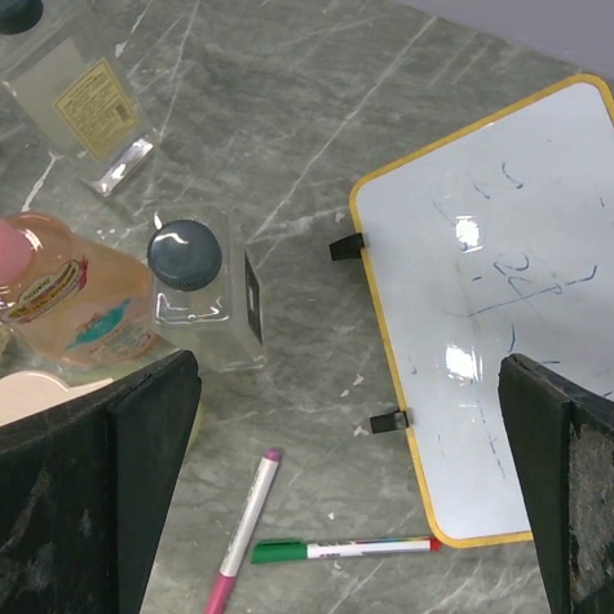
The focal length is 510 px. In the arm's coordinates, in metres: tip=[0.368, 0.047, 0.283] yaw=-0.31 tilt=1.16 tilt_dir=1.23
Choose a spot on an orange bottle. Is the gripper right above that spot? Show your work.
Orange bottle: pixel (71, 294)
Going straight down, the gripper lands at: (340, 414)
Error right in the picture ~ -0.151 m
Error up in the picture ~ 0.056 m
Picture right, in the arm's axes = (cos(yaw), sin(yaw)) = (cos(-0.31), sin(-0.31)) = (0.952, -0.305)
Picture up, in the arm's axes = (-sin(yaw), cos(yaw)) = (0.305, 0.952)
Move = error right * picture right + error up * picture up = -0.151 * (0.952, -0.305) + 0.056 * (0.305, 0.952) = (-0.127, 0.099) m
Target = tip + move = (0.368, 0.047) + (-0.127, 0.099) = (0.241, 0.146) m
Length of the move = sqrt((-0.127)**2 + 0.099**2) = 0.161 m
Lined up (within 0.02 m)? 0.161 >= 0.02, so no
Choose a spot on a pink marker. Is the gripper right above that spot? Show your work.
Pink marker: pixel (224, 582)
Going straight down, the gripper lands at: (340, 414)
Error right in the picture ~ -0.082 m
Error up in the picture ~ -0.120 m
Picture right, in the arm's axes = (cos(yaw), sin(yaw)) = (cos(-0.31), sin(-0.31)) = (0.952, -0.305)
Picture up, in the arm's axes = (-sin(yaw), cos(yaw)) = (0.305, 0.952)
Move = error right * picture right + error up * picture up = -0.082 * (0.952, -0.305) + (-0.120) * (0.305, 0.952) = (-0.115, -0.089) m
Target = tip + move = (0.368, 0.047) + (-0.115, -0.089) = (0.253, -0.042) m
Length of the move = sqrt((-0.115)**2 + (-0.089)**2) = 0.145 m
Lined up (within 0.02 m)? 0.145 >= 0.02, so no
